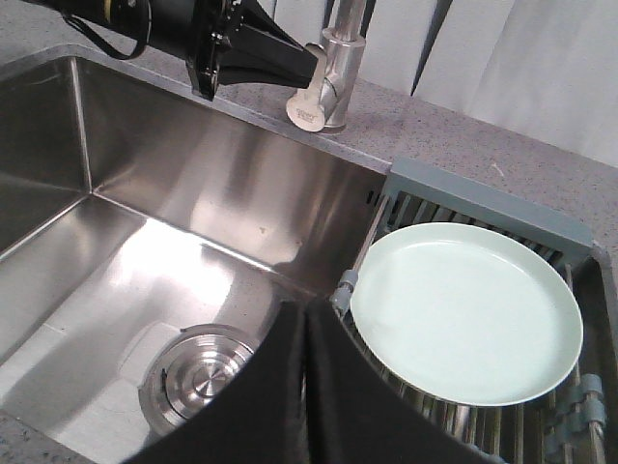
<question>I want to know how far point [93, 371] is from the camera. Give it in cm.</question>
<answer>Looks like 46.3 cm.</answer>
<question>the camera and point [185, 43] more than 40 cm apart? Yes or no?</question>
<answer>No</answer>
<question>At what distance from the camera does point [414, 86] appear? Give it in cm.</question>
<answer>Maybe 60.8 cm.</answer>
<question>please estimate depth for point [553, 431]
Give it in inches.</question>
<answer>13.4 in from the camera.</answer>
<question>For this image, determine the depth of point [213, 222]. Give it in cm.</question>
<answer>Close to 59.9 cm.</answer>
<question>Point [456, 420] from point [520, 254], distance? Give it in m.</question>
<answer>Best guess: 0.165 m.</answer>
